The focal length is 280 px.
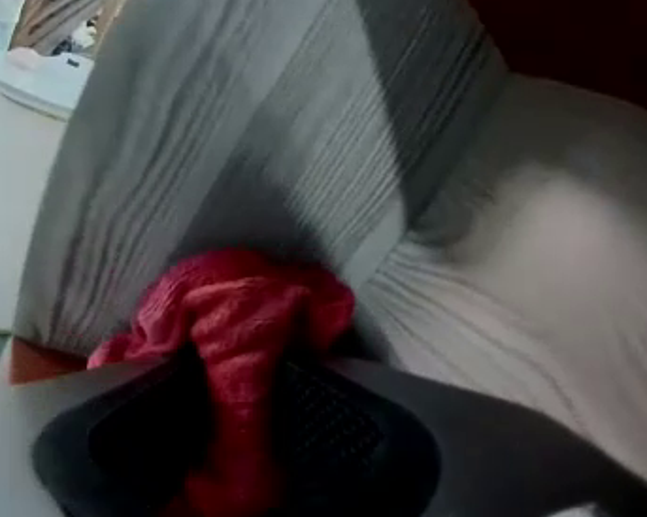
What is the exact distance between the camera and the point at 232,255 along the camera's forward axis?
0.304ft

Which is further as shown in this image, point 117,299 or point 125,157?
point 117,299

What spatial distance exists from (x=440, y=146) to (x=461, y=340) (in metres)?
0.07

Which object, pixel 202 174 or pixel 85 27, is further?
pixel 85 27

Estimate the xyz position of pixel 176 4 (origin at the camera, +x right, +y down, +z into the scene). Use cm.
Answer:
(-3.2, -6.1, 4.5)

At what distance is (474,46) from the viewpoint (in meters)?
0.09

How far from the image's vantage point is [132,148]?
6.1cm

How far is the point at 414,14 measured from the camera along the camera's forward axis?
0.07 meters

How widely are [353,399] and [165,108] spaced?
0.09 m

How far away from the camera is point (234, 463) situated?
0.09 metres

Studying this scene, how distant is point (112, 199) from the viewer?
6.6 centimetres

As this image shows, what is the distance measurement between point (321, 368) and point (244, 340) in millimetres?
26

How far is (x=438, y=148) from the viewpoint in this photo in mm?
114

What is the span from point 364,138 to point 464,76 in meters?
0.05

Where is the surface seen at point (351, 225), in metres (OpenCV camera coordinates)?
(0.011, -0.013, 0.116)

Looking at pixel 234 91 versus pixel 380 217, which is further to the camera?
pixel 380 217

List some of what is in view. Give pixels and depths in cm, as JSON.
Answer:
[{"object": "cloth", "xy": [234, 308], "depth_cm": 9.2}]

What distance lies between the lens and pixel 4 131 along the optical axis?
0.28m
